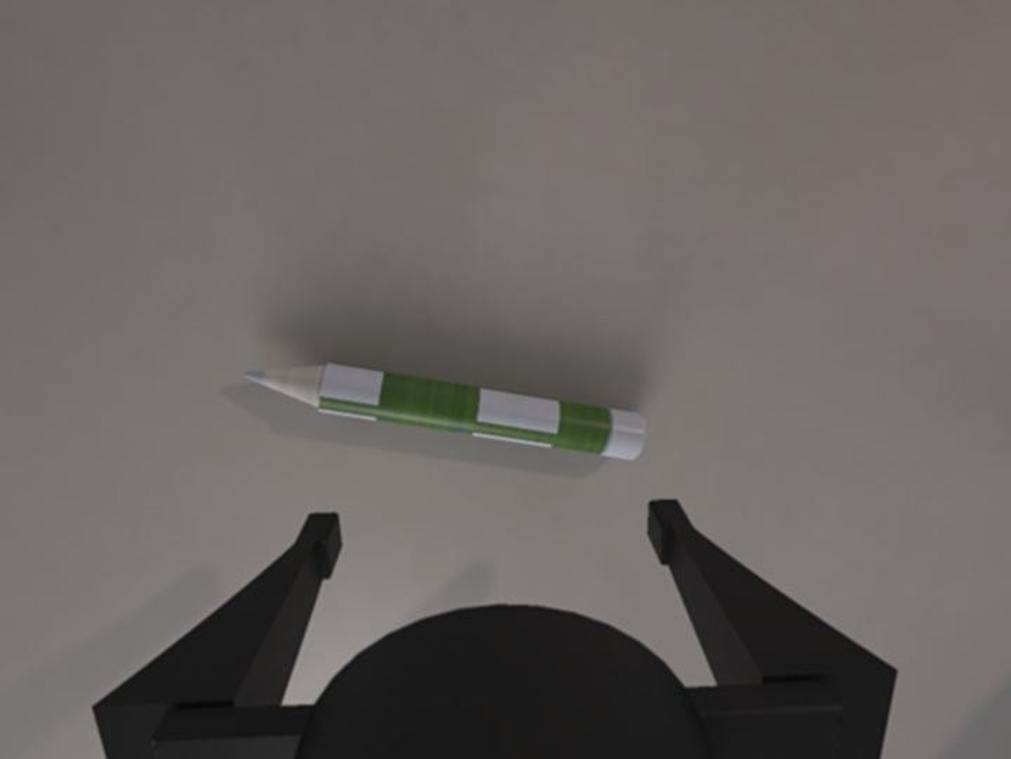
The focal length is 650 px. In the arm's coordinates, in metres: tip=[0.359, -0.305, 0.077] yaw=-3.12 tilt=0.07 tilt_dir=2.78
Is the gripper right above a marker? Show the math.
Marker: at (459, 408)
Spot straight below the gripper: (485, 460)
Error right in the picture ~ -0.007 m
Error up in the picture ~ 0.023 m
Picture right, in the arm's axes = (cos(yaw), sin(yaw)) = (cos(-3.12), sin(-3.12)) = (-1.000, -0.022)
Picture up, in the arm's axes = (-sin(yaw), cos(yaw)) = (0.022, -1.000)
Move = error right * picture right + error up * picture up = -0.007 * (-1.000, -0.022) + 0.023 * (0.022, -1.000) = (0.008, -0.023) m
New position = tip + move = (0.359, -0.305) + (0.008, -0.023) = (0.367, -0.328) m
Distance to move = sqrt(0.008**2 + (-0.023)**2) = 0.024 m
Lined up (within 0.02 m)? 0.024 >= 0.02, so no
